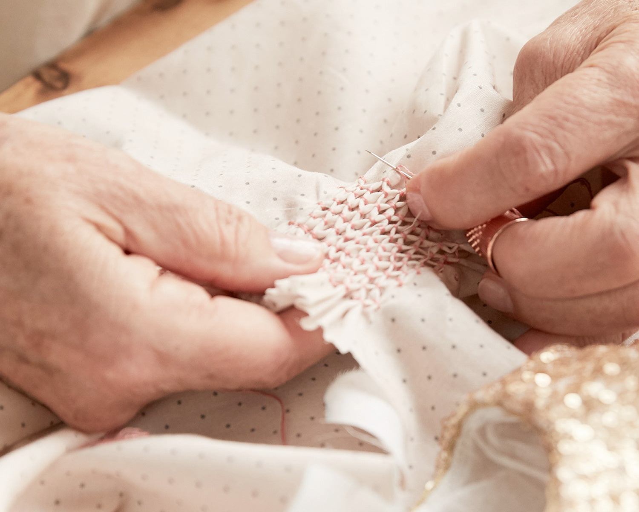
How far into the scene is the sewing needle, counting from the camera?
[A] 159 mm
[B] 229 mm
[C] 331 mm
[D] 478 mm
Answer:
B
